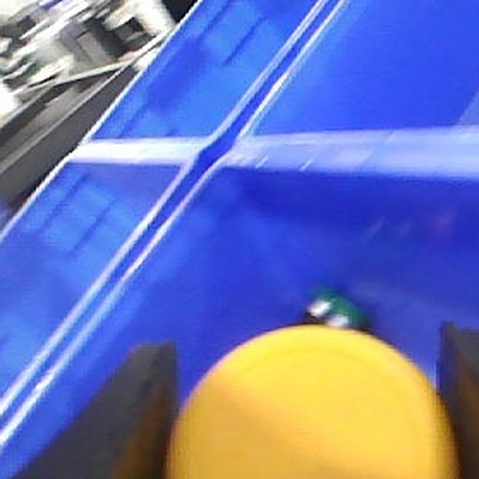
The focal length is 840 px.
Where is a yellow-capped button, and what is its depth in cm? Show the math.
Position in the image: (315, 459)
Endpoints: (167, 463), (455, 463)
Size in the image = 455 - 167 = 288 px
Actual size ≈ 3.4 cm
Distance = focal length · actual size / size in the image = 840 · 3.4 / 288 = 9.9 cm
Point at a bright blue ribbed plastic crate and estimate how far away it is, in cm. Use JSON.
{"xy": [253, 21], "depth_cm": 115.3}
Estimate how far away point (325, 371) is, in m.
0.11
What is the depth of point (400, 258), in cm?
58.7
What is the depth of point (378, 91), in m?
0.72
